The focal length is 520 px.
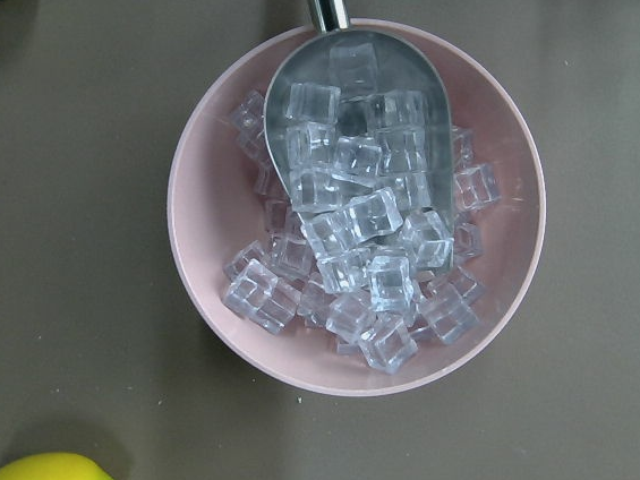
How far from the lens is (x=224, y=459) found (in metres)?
0.371

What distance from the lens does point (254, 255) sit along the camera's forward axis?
1.056 feet

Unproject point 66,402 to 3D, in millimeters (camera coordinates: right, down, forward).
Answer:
(-179, 115, 376)

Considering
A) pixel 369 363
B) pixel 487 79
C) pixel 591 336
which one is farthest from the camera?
pixel 591 336

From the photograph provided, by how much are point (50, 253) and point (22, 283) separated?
30mm

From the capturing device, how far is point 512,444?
364mm

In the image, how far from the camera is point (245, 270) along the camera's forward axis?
0.310m

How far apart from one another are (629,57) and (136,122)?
0.357 meters

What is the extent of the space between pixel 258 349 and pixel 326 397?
102 mm

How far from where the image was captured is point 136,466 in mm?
373

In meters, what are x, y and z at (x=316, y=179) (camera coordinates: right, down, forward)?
(-0.002, -0.033, 0.288)

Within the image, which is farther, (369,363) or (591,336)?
(591,336)

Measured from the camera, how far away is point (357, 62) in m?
0.279

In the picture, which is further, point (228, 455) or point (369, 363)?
point (228, 455)

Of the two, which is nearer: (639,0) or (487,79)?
(487,79)

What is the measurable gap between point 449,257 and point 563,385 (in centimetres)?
15.9

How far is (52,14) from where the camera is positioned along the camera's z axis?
38.4 cm

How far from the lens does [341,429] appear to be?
0.369 metres

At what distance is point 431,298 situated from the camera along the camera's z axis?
30.0 cm

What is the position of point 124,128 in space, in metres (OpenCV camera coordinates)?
(-0.141, -0.081, 0.380)

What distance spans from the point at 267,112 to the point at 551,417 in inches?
11.10

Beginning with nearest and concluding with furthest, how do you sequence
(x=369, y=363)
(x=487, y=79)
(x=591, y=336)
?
(x=487, y=79), (x=369, y=363), (x=591, y=336)

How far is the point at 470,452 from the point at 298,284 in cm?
17.6
